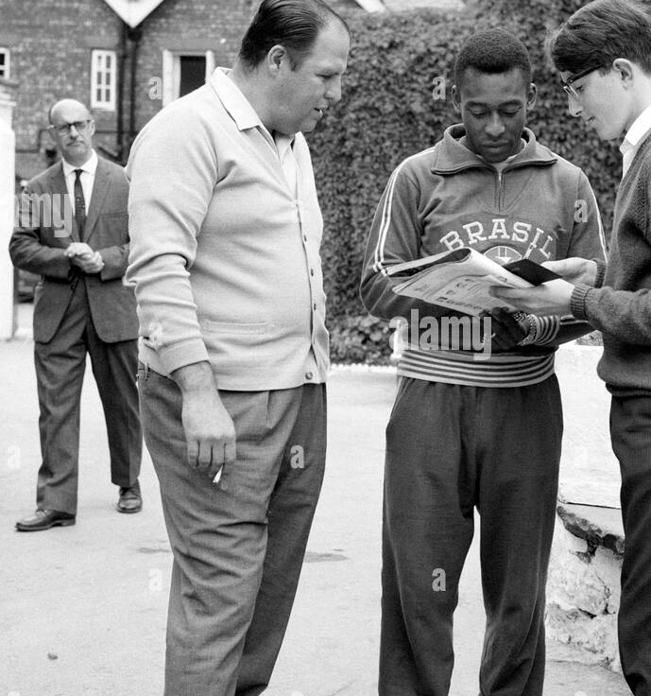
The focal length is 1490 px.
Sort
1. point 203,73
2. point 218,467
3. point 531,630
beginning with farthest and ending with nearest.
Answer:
point 203,73 > point 531,630 > point 218,467

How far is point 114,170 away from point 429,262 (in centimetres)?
492

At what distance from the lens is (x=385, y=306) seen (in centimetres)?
411

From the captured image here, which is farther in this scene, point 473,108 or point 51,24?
point 51,24

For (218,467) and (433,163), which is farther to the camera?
(433,163)

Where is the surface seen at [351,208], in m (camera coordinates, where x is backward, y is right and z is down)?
(-19.21, 0.34, -1.79)

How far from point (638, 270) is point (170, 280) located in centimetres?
114

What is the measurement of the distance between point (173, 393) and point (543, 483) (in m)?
1.13

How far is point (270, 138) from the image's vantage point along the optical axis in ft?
12.5

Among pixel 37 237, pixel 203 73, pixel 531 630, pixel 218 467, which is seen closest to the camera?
pixel 218 467

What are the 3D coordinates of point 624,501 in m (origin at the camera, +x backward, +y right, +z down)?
(-3.64, 0.74, 0.38)

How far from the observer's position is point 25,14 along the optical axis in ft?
107

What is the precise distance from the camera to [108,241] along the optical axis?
8286 millimetres

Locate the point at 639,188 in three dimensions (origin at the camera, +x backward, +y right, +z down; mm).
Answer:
(-3537, 753, -383)

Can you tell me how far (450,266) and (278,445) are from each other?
622mm

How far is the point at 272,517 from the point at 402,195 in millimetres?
1017

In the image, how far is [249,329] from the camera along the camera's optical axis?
3.68 metres

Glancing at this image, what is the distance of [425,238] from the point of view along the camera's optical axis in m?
4.25

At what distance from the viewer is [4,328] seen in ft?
70.3

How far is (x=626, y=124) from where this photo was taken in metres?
3.69

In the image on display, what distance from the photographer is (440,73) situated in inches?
733

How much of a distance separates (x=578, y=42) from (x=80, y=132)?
16.7 feet
